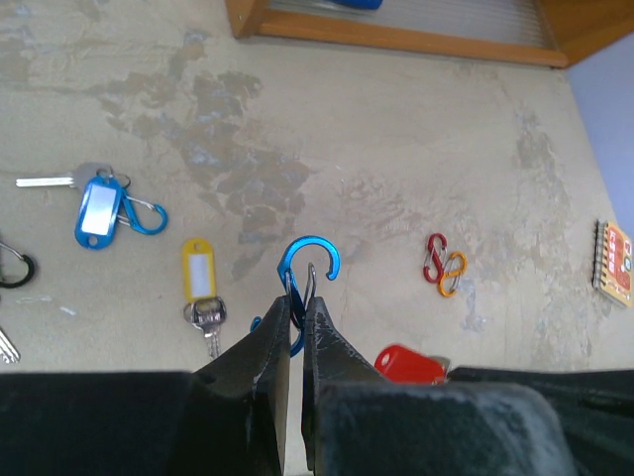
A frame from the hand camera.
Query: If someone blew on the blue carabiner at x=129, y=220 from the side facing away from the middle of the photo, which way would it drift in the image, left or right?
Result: Right.
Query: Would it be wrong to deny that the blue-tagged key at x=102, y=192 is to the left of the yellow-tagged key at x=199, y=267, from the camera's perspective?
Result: Yes.
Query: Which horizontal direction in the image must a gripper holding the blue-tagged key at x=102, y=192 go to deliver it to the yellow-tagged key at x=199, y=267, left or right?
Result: Right.
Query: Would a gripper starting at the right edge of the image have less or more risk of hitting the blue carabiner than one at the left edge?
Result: Less.
